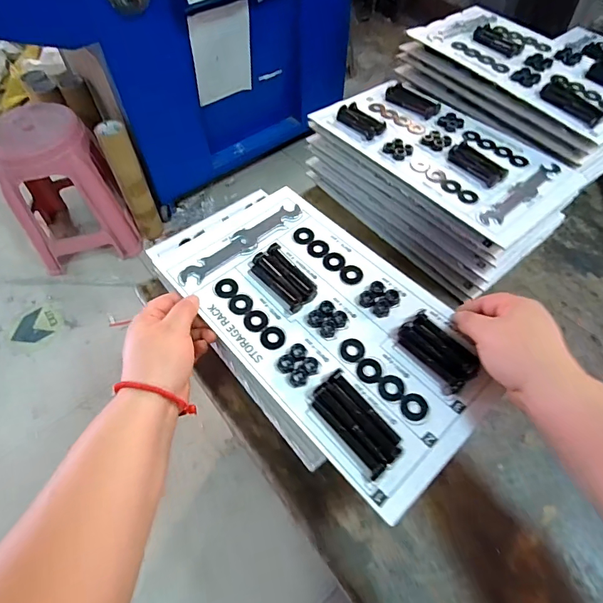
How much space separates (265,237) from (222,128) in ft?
4.12

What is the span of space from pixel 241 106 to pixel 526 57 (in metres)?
1.16

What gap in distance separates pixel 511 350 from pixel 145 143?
139.3 cm

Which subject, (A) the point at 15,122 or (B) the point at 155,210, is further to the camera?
(B) the point at 155,210

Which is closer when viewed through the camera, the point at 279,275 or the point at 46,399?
the point at 279,275

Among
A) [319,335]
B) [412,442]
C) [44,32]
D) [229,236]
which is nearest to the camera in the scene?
[412,442]

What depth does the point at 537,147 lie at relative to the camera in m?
0.58

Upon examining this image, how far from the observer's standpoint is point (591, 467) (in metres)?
0.29

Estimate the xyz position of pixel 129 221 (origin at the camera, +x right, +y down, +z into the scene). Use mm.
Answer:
(-639, -298, 1496)

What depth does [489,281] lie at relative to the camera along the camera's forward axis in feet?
1.68

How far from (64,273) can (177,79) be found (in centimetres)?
80.9

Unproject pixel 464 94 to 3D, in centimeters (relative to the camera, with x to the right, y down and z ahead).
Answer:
(25.1, -32.1, 63.0)

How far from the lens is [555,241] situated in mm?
622

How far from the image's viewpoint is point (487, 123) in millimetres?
623

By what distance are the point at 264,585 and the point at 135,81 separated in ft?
4.68

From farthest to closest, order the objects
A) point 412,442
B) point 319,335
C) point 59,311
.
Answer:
point 59,311, point 319,335, point 412,442

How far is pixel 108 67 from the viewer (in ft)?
3.74

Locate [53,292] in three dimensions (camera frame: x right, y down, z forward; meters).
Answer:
(-0.894, -0.034, 1.456)

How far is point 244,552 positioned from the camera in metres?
1.03

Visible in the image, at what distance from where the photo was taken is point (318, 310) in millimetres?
414

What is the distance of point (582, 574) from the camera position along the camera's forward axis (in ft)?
1.29

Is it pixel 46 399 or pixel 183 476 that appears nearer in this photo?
pixel 183 476

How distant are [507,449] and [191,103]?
140.3 cm
